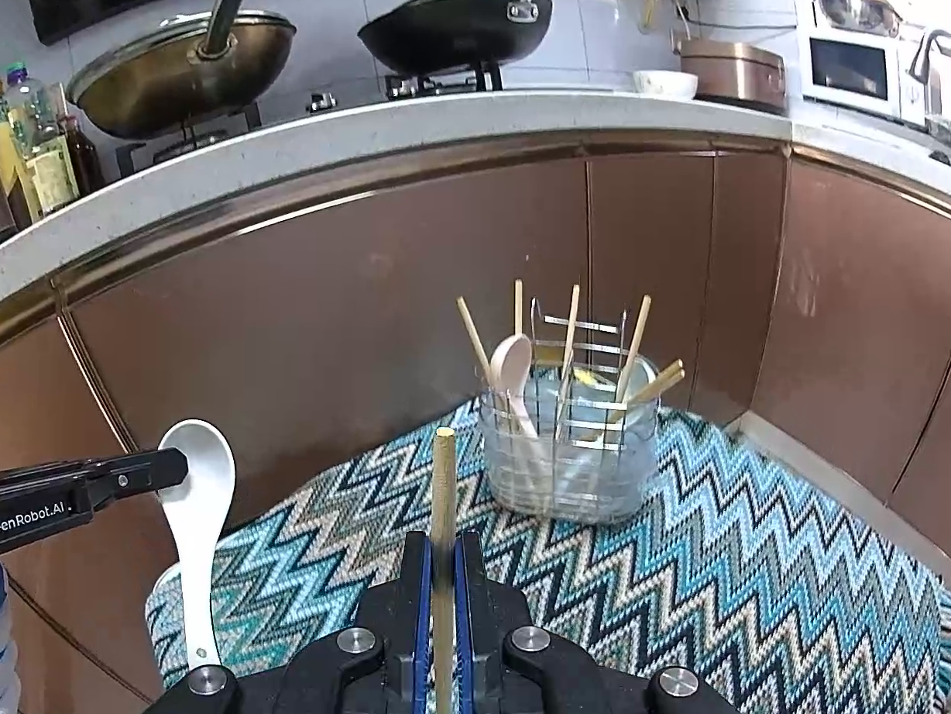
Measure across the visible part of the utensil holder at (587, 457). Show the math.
Real span ≈ 14.1 cm
Edge pixels: (480, 400), (656, 424)
Span in pixels = √((656 − 480)² + (424 − 400)²) = 178 px
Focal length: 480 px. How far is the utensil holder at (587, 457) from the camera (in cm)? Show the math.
Distance = focal length × real span / span in pixels = 480 × 14.1 / 178 = 38.0 cm
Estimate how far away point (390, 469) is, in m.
0.49
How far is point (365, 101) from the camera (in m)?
0.83
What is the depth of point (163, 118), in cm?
44.1
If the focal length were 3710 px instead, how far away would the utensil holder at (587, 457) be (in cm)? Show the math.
Distance = focal length × real span / span in pixels = 3710 × 14.1 / 178 = 293.9 cm
